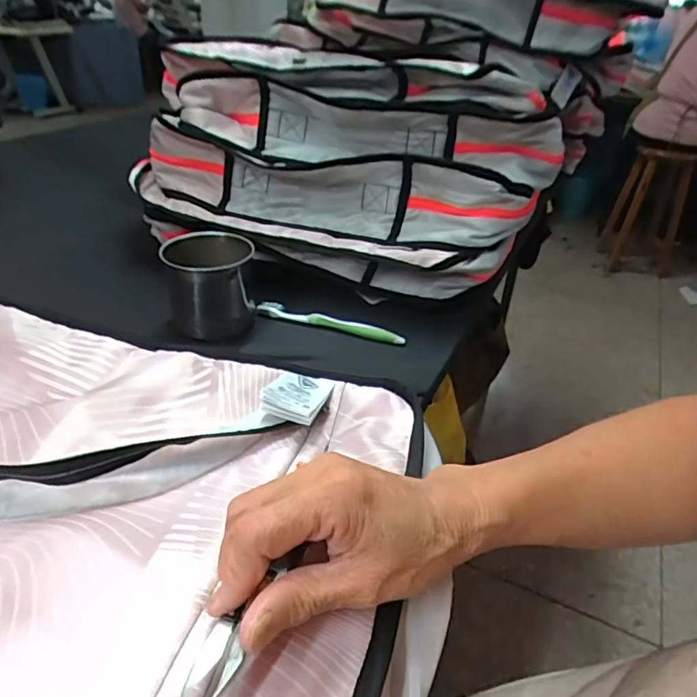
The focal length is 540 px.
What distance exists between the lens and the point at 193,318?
59.7 centimetres

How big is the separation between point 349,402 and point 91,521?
0.193 m

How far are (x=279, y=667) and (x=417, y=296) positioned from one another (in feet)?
1.609

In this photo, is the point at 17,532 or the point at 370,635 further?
the point at 17,532

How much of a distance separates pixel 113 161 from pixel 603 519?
1.034 meters

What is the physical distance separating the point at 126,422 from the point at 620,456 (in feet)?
1.089

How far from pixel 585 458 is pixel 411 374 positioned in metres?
0.275

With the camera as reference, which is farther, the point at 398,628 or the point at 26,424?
the point at 26,424

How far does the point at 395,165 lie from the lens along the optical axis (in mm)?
646

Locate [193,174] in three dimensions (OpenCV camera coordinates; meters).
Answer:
(-0.213, -0.238, 0.735)

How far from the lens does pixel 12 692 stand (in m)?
0.220

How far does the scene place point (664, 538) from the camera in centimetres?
33.1

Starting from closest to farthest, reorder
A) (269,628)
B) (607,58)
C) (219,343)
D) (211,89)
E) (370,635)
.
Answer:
(269,628), (370,635), (219,343), (211,89), (607,58)

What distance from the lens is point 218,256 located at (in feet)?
2.028

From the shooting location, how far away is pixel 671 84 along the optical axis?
2356 millimetres

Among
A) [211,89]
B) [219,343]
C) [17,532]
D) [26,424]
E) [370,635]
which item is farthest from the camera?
[211,89]

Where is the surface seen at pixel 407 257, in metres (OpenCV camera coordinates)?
(0.070, -0.108, 0.636)

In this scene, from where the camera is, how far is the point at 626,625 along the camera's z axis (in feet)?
3.728

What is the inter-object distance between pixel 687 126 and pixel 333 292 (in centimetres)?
242.2

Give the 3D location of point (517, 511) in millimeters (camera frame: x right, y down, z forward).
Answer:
(88, 85, 281)

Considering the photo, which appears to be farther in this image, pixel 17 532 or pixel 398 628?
pixel 17 532

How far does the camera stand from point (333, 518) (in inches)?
9.17

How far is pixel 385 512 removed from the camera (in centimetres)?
24.3
